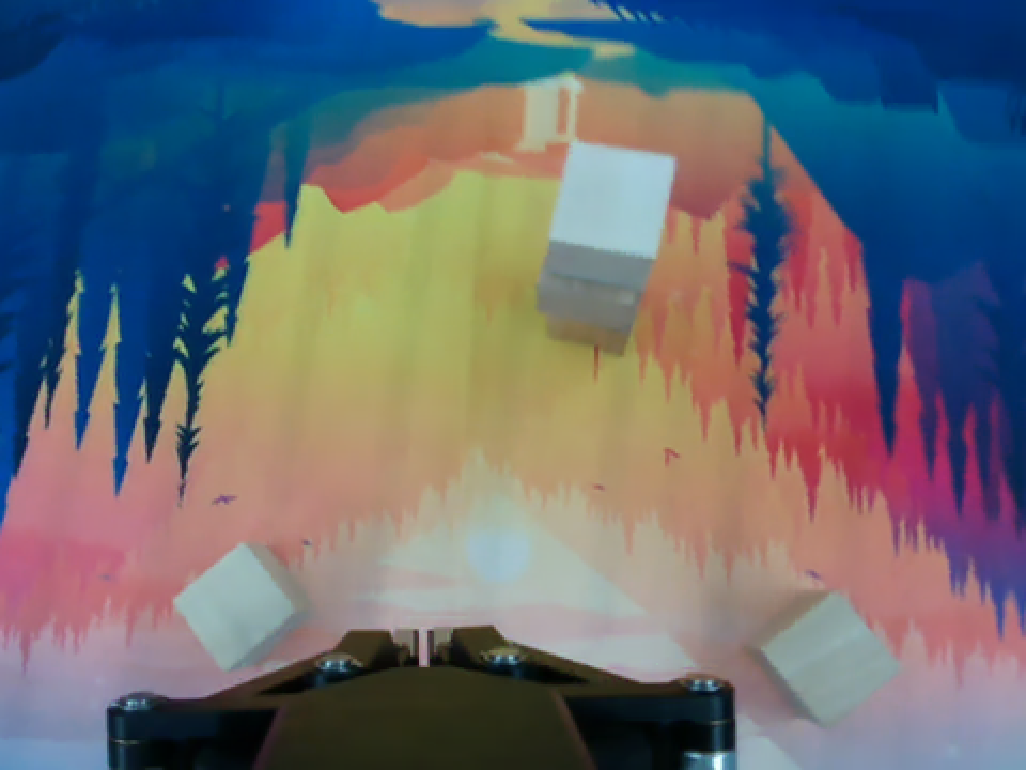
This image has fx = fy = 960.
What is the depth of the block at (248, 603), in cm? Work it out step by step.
Real span ~ 3.6 cm
Edge pixels: (201, 641), (288, 572)
Apparent span = sqrt((288 - 201)**2 + (641 - 572)**2) = 111 px
Distance = focal length * real span / apparent span = 960 * 3.6 / 111 = 31.1 cm
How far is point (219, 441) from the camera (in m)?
0.360
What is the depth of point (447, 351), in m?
0.357
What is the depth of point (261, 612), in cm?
31.6
